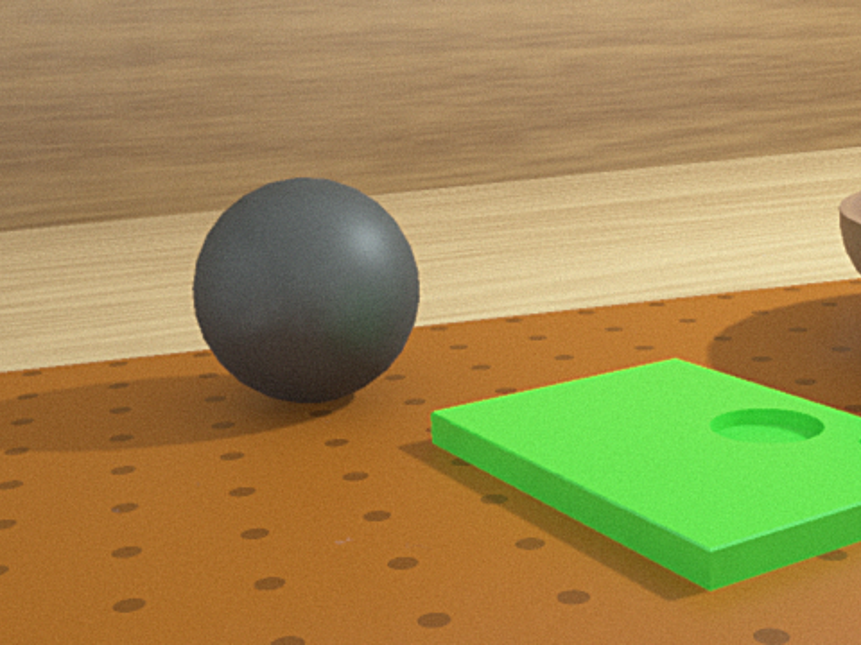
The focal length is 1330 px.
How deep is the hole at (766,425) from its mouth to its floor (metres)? approx. 0.004 m
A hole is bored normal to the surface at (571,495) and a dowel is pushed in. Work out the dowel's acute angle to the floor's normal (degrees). approx. 89°
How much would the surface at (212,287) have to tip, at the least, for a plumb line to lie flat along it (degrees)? approx. 13°
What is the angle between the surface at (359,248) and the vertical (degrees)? approx. 27°
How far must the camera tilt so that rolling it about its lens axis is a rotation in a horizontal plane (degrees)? approx. 76°
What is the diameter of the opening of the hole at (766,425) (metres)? approx. 0.028 m
